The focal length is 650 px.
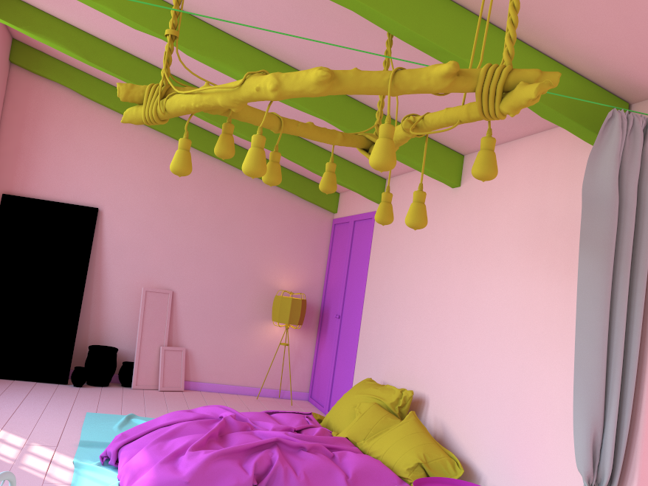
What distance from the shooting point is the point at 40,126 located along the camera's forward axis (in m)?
8.22

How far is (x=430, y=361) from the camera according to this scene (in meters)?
5.81

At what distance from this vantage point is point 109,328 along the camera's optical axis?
8415 millimetres

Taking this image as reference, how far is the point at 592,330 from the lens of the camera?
3.50 meters

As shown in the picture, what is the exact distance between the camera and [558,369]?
415 cm

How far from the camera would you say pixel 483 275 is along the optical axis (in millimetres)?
5181

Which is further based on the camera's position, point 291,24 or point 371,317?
point 371,317

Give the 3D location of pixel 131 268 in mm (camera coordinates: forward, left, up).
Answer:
(8502, 2524, -328)

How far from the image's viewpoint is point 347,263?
8.40 meters

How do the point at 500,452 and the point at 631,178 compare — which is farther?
the point at 500,452

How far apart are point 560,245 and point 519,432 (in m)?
1.28

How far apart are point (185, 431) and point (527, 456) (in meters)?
2.50

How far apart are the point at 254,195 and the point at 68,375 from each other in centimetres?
330

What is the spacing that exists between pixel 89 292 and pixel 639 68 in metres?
6.92

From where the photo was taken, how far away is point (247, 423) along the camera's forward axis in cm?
528

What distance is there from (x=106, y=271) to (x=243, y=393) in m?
2.44

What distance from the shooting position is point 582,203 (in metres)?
3.57

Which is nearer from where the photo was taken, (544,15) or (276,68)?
(544,15)

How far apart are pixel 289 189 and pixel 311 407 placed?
9.66 feet

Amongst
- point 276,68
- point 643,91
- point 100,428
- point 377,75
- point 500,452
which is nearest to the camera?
point 377,75

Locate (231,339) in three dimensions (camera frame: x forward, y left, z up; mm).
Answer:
(8855, 1257, -1310)

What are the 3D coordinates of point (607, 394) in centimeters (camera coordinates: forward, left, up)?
(349, -149, -80)

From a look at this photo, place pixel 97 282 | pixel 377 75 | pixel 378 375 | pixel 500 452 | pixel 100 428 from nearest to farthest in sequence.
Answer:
1. pixel 377 75
2. pixel 500 452
3. pixel 100 428
4. pixel 378 375
5. pixel 97 282
